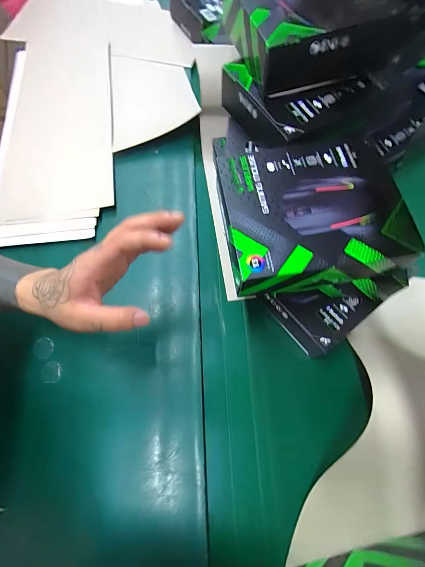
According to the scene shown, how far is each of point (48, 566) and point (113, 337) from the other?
266mm

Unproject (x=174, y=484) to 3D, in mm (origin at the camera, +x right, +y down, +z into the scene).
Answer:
(-47, 247, 329)

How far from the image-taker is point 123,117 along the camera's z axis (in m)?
0.90

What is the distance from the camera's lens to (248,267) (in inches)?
10.79

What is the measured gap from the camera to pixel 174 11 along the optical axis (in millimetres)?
658

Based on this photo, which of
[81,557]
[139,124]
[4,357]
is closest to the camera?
[81,557]

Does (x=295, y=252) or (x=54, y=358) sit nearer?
(x=295, y=252)

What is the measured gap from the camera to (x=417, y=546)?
297 mm

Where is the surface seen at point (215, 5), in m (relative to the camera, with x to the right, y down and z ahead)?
(0.005, -0.554, 0.575)

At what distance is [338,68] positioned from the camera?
1.094ft

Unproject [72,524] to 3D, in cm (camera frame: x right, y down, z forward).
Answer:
(-17.2, 29.4, 31.9)

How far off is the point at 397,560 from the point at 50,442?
0.42 metres

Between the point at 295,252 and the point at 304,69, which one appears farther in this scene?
the point at 304,69

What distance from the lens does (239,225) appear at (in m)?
0.29

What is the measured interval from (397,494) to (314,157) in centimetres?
41.2

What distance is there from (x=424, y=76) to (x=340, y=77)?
19.0 centimetres

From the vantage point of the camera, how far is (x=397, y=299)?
424 mm

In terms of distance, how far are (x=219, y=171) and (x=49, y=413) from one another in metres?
0.38

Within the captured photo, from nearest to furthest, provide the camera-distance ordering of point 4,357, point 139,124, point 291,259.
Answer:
point 291,259 < point 4,357 < point 139,124

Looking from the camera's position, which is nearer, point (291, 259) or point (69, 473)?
point (291, 259)

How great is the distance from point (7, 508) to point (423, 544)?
478 mm

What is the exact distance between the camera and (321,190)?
306 millimetres

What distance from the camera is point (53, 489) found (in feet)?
1.09
